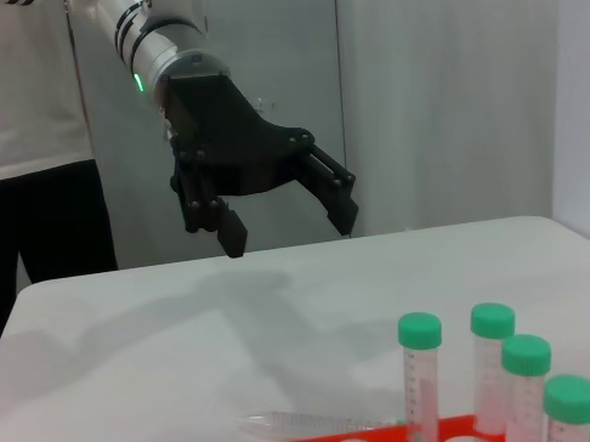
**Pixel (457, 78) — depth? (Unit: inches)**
Approximately 55.0 in

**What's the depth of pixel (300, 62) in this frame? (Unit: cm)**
Approximately 208.0 cm

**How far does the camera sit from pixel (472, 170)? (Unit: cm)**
Approximately 140.0 cm

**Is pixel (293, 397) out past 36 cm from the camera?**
Yes

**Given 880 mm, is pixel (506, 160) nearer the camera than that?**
No

